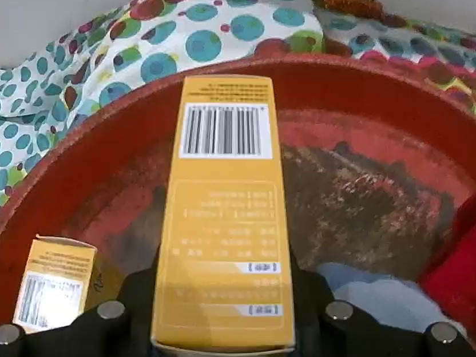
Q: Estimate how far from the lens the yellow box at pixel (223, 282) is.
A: 7.3 cm
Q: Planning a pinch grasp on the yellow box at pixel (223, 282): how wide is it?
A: 2.9 cm
